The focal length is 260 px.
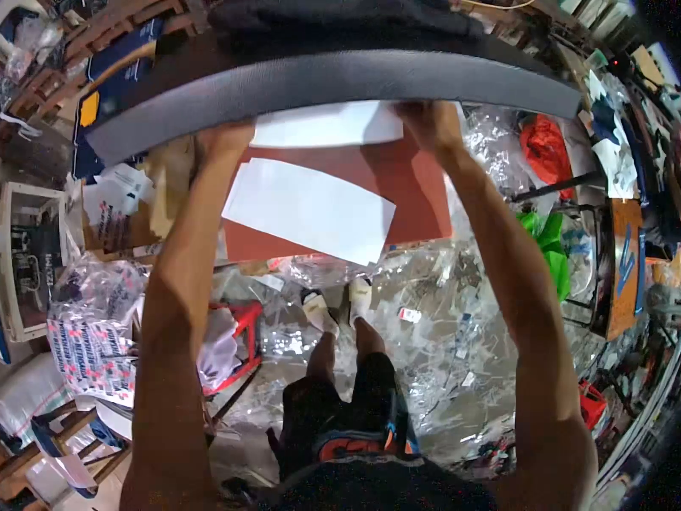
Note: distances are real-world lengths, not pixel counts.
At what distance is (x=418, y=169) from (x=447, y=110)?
126mm

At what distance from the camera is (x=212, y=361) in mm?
764

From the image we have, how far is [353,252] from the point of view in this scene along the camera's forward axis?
16.32 inches

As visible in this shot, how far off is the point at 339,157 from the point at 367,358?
560 millimetres

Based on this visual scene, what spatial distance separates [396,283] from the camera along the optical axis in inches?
49.36

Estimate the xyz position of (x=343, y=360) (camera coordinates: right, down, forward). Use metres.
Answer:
(0.024, 0.531, 1.249)

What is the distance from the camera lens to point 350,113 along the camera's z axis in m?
0.37

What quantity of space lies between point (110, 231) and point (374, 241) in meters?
0.88

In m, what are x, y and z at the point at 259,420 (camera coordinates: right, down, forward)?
(-0.450, 0.978, 1.266)

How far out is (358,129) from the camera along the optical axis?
390 mm

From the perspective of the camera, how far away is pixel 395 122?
1.270 feet

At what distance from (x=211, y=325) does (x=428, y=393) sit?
3.962 ft

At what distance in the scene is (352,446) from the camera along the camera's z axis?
1.351 ft

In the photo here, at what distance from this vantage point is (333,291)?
1282 millimetres

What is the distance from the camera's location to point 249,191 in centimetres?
39.6

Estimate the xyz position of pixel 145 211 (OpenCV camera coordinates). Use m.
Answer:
(-0.630, -0.142, 0.670)
